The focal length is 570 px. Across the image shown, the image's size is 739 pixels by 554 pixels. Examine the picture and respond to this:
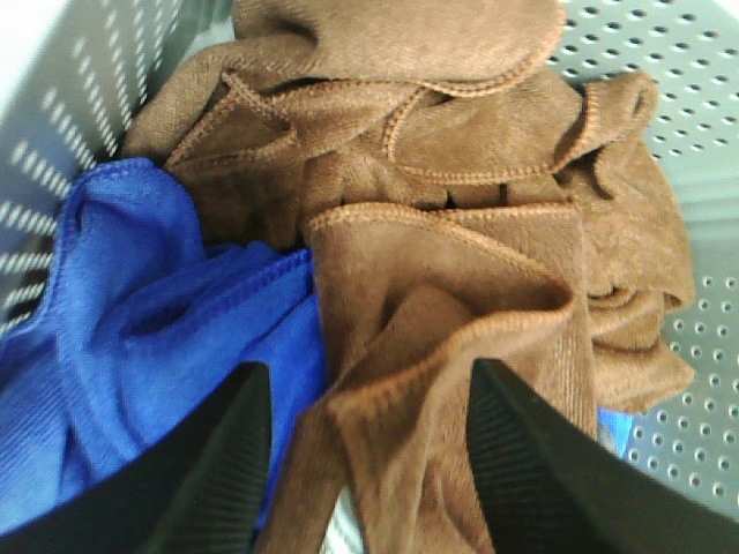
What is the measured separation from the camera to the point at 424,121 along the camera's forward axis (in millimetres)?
206

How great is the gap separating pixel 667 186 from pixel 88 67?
0.710ft

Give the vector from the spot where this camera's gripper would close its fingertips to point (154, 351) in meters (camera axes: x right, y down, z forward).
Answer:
(-0.053, -0.007, 0.023)

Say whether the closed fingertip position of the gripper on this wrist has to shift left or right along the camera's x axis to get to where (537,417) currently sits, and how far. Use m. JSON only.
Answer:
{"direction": "right", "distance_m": 0.027}

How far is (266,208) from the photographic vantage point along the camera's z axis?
0.188 m

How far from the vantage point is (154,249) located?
167mm

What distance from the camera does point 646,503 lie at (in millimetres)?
69

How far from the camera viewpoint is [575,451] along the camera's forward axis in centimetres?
8.2

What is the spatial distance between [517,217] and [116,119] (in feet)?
0.430

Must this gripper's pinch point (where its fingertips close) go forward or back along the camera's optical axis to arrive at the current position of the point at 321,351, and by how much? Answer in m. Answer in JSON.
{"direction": "forward", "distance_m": 0.053}

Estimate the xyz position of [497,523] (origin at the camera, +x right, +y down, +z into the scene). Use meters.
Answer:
(0.023, 0.048, 0.102)

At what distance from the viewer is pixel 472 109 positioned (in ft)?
0.693

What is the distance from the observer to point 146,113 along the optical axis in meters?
0.184

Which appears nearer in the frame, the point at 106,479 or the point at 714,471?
the point at 106,479

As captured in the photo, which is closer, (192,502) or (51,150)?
(192,502)

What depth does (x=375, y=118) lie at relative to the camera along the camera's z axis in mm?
197

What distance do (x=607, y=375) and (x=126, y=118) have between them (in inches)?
7.63

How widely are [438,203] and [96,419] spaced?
13.1 centimetres

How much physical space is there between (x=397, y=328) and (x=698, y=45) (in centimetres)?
13.6

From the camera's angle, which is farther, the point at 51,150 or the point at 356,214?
the point at 356,214

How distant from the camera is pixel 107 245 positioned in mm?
153

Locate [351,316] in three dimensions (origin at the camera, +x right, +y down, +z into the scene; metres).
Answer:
(-0.005, 0.019, 0.168)

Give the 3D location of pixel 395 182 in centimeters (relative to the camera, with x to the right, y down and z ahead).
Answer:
(1.0, -2.4, 20.0)

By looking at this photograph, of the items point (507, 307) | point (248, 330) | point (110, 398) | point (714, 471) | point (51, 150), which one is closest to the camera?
point (51, 150)

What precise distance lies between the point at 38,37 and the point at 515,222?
15.2 cm

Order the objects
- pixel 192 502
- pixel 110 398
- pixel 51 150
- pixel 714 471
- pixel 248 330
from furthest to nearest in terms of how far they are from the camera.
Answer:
pixel 714 471 → pixel 248 330 → pixel 110 398 → pixel 51 150 → pixel 192 502

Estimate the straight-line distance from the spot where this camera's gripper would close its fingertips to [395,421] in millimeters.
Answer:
9
